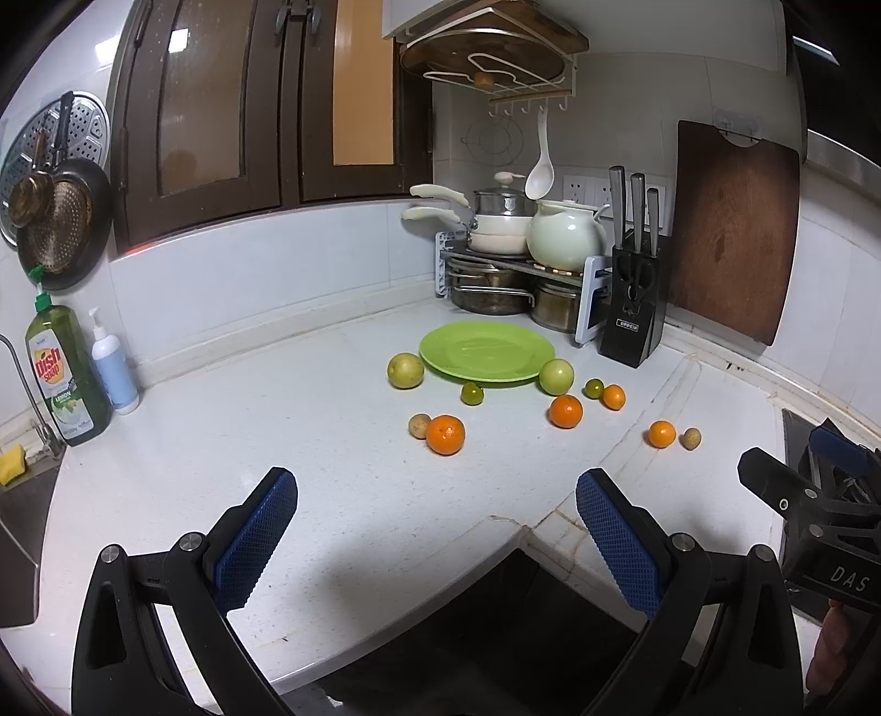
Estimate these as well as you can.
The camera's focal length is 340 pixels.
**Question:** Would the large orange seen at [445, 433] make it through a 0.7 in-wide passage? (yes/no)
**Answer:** No.

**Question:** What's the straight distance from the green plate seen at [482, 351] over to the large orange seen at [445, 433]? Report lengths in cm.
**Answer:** 24.9 cm.

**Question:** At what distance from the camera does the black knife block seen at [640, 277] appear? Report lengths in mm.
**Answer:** 445 mm.

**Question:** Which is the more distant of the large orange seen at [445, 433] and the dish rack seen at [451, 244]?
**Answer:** The dish rack.

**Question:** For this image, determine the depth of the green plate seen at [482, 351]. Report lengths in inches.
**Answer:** 22.0 in.

